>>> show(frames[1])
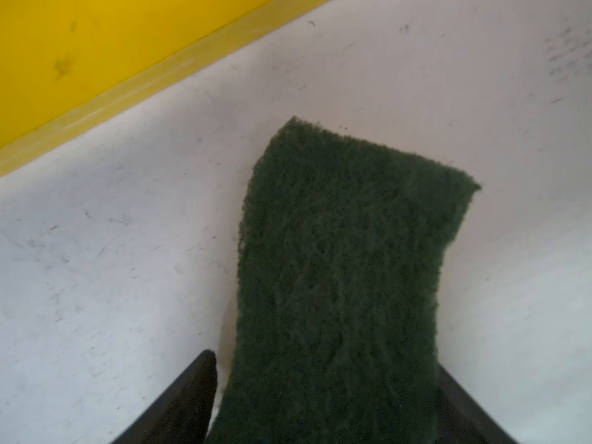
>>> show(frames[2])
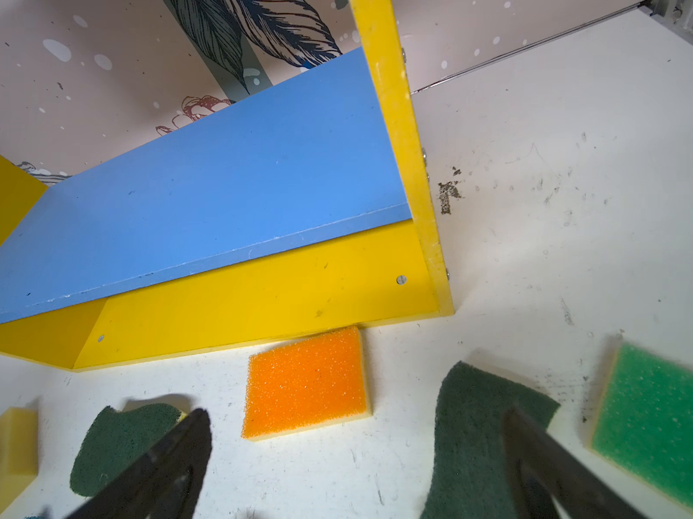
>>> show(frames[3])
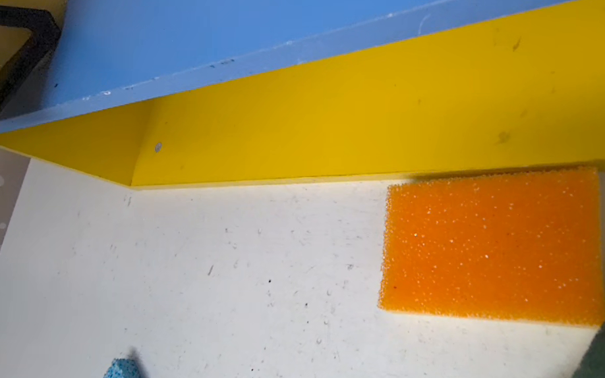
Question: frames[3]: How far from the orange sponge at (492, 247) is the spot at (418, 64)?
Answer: about 128 millimeters

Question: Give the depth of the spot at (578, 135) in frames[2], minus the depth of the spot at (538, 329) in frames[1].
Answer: 215 millimeters

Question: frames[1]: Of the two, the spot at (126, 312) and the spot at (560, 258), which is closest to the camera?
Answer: the spot at (560, 258)

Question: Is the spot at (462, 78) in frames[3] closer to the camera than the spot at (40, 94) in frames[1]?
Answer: no

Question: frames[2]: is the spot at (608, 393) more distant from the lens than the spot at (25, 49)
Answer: no

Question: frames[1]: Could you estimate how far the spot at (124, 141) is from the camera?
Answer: about 114 millimeters

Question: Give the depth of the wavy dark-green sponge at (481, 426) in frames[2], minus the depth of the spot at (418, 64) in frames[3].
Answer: -91 millimeters

